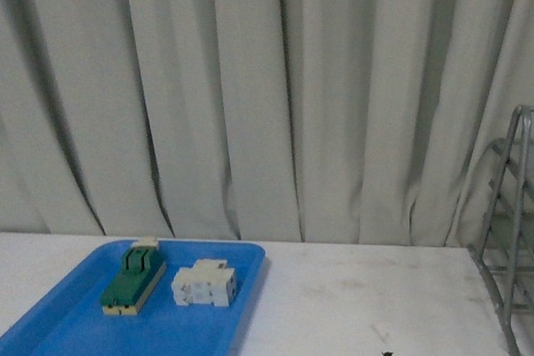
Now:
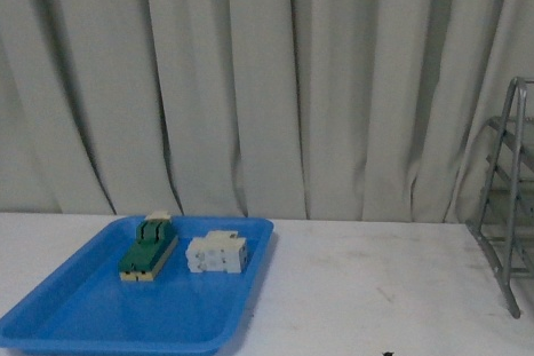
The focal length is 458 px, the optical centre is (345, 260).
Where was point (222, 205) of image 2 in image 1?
[213, 226]
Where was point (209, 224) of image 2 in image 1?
[199, 250]
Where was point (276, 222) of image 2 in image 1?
[268, 247]
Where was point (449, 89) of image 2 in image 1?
[450, 112]
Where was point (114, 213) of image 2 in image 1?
[104, 234]
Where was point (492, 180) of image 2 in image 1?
[494, 207]
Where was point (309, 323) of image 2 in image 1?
out of view
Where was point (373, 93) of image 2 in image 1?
[368, 115]
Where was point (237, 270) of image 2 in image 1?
[224, 304]
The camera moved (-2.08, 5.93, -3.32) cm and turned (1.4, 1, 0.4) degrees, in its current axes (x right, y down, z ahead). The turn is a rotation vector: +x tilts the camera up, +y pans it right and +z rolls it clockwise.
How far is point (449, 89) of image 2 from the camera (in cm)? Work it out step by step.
Same point in image 1: (450, 112)
Lens distortion: small
With the camera's turn undone = (450, 112) rotated by (-1.4, -1, -0.4) degrees = (440, 124)
Parallax in y = 124 - 89 = 35 px
Pixels from centre = 124 - 260 = -136 px
Depth = (focal length · move down - pixels from centre · move ahead) / parallax = (458 · 5.93 - (-136) · (-3.32)) / 35 = (2715.94 - 451.52) / 35 = 2264.42 / 35 = 64.7 cm
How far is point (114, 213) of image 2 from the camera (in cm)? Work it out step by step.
Same point in image 1: (104, 234)
Lens distortion: small
With the camera's turn undone = (104, 234) rotated by (-1.4, -1, -0.4) degrees = (94, 247)
Parallax in y = 247 - 213 = 34 px
Pixels from centre = 247 - 260 = -13 px
Depth = (focal length · move down - pixels from centre · move ahead) / parallax = (458 · 5.93 - (-13) · (-3.32)) / 34 = (2715.94 - 43.16) / 34 = 2672.78 / 34 = 78.6 cm
